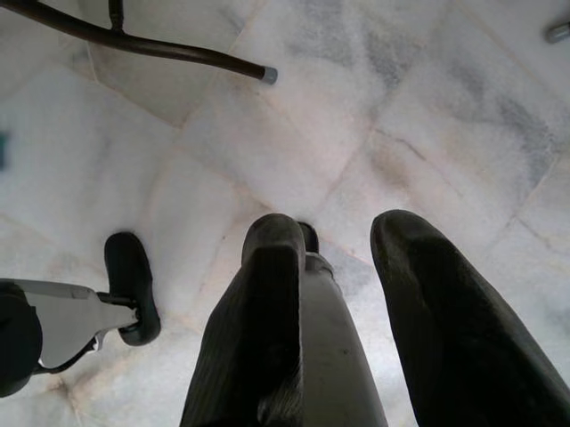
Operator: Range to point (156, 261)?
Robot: 627 mm.
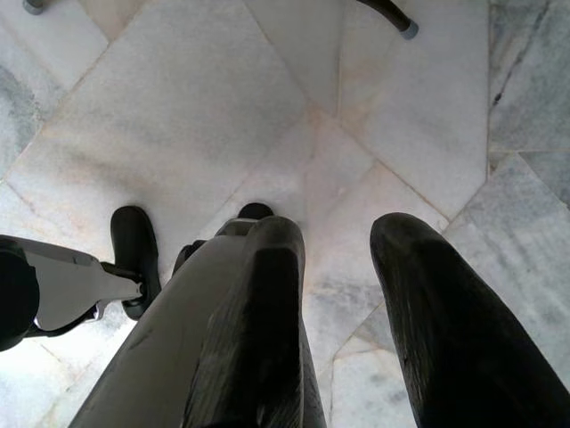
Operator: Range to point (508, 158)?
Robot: 618 mm.
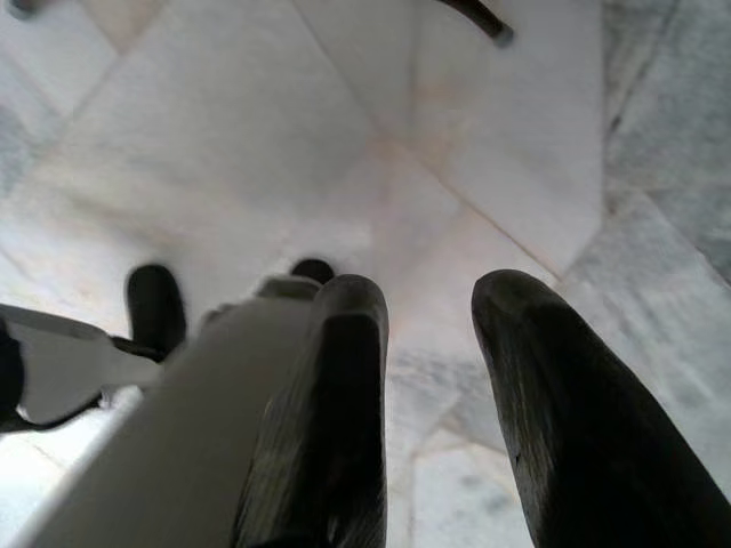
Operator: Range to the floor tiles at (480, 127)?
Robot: 611 mm.
